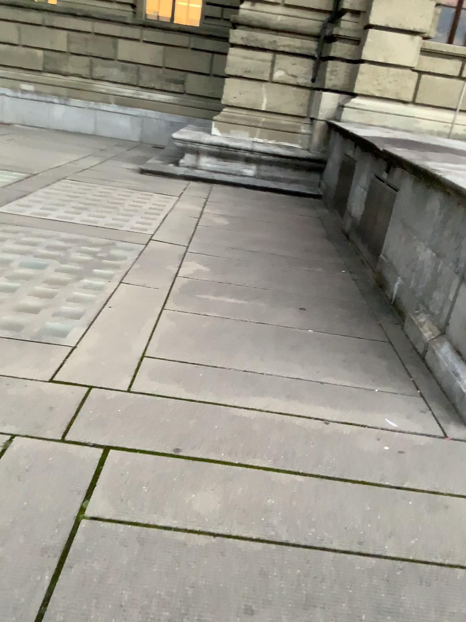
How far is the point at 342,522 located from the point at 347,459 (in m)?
0.41

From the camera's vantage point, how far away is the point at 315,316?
158 inches

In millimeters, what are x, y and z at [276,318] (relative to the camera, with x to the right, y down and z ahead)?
(334, 106, 3855)

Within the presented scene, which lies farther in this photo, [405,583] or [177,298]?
[177,298]

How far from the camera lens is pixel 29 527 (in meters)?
1.80

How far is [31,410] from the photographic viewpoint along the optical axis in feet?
7.91

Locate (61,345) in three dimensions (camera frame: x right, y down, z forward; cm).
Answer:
(-100, 24, 301)

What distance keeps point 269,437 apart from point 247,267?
2.60 metres

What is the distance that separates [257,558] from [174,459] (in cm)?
59

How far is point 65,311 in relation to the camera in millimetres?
3451

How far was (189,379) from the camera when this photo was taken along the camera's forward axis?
2.88m

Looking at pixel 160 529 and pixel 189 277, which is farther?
pixel 189 277

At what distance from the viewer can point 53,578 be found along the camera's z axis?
64.4 inches

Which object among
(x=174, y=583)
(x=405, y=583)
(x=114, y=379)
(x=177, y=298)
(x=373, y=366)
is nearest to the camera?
(x=174, y=583)

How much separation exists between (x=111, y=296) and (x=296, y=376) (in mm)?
1526

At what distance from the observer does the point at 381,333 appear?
3.92 metres

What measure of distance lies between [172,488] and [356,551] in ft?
2.45

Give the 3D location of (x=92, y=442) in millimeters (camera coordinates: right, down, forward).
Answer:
(-616, 607, 2266)

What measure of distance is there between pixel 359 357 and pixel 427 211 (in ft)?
4.47

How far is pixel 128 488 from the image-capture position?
6.70 ft

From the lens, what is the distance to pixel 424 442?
103 inches

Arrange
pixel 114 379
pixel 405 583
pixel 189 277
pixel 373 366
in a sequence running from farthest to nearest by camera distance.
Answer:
pixel 189 277, pixel 373 366, pixel 114 379, pixel 405 583

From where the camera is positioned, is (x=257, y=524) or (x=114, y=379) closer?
(x=257, y=524)
